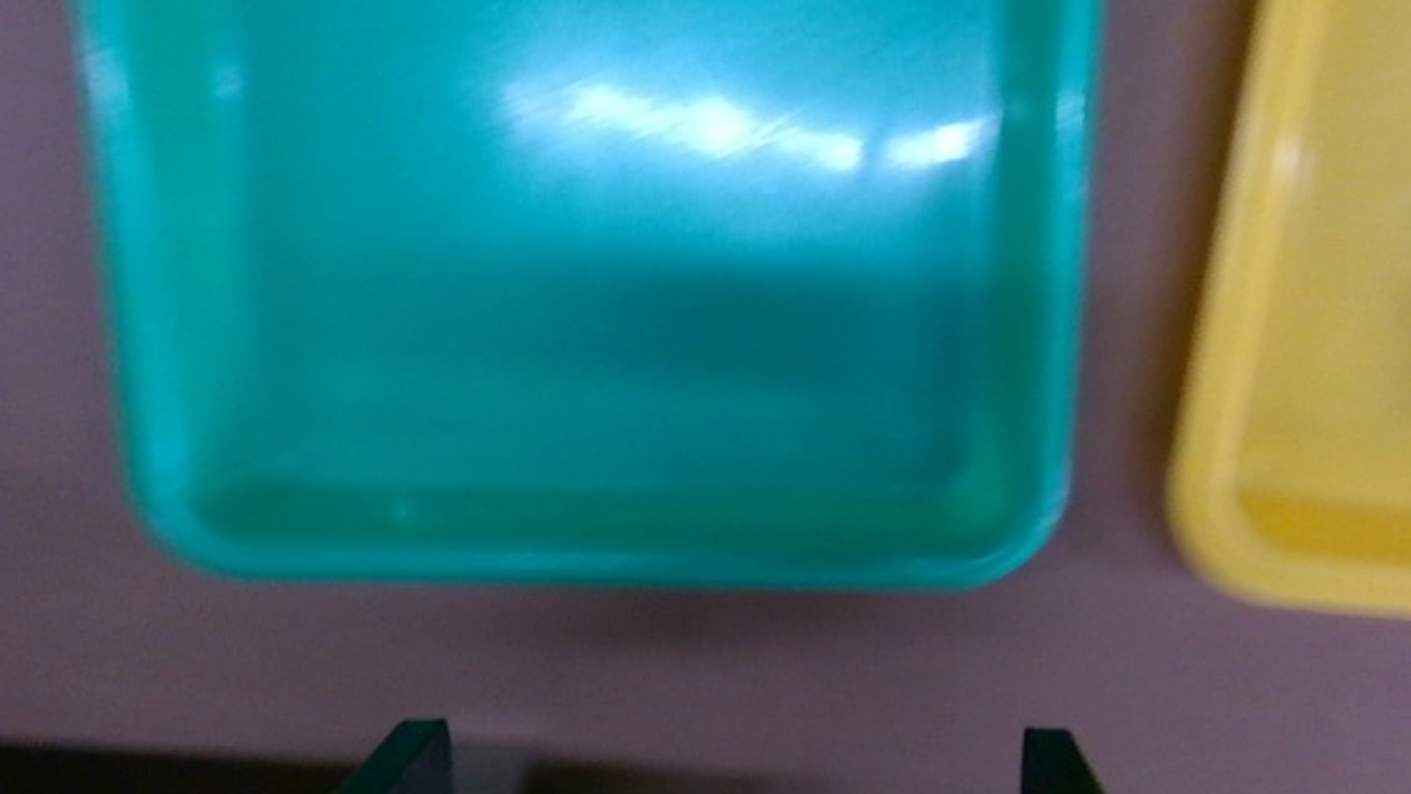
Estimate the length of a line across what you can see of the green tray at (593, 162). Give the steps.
Physical size ≈ 25.2 cm
Opposite edges: (99, 188), (1083, 188)
Size in pixels = 1083 - 99 = 984 px
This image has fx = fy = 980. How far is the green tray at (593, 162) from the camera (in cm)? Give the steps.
Distance = focal length × physical size / size in pixels = 980 × 25.2 / 984 = 25.1 cm
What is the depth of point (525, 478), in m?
0.29
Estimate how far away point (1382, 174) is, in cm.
27.8
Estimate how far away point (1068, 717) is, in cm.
31.0
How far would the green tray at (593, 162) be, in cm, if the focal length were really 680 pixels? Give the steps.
Distance = focal length × physical size / size in pixels = 680 × 25.2 / 984 = 17.4 cm
